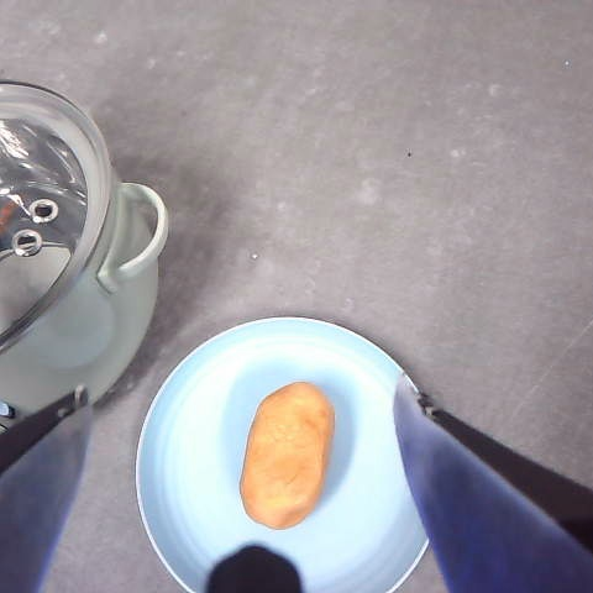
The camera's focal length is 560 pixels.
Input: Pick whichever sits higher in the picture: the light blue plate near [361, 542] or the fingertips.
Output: The fingertips are higher in the picture.
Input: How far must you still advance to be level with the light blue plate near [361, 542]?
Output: Estimated 15.9 centimetres.
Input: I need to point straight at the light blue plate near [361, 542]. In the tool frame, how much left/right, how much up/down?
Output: It's 7.4 centimetres right and 20.4 centimetres down.
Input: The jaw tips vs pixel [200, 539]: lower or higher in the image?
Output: In the image, the jaw tips appear higher than pixel [200, 539].
